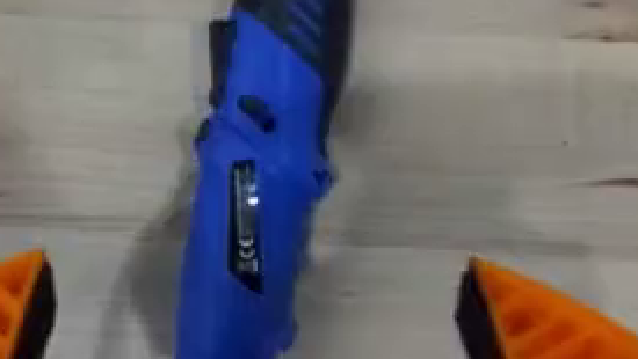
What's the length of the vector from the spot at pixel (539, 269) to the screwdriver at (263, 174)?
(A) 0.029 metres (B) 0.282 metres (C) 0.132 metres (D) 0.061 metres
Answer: (C) 0.132 metres
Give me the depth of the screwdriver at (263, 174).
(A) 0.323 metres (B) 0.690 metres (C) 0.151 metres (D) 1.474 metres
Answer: (A) 0.323 metres
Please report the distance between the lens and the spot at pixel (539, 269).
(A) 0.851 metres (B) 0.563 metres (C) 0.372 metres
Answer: (C) 0.372 metres
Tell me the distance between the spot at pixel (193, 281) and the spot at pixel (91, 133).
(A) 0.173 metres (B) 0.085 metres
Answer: (B) 0.085 metres
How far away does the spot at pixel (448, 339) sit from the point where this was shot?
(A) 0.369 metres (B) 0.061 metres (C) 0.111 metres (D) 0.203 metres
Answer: (A) 0.369 metres
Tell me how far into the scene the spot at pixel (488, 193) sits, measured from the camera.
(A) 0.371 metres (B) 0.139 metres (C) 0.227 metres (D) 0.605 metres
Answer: (A) 0.371 metres
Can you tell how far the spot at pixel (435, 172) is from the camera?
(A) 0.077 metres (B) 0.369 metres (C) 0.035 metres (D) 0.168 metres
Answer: (B) 0.369 metres
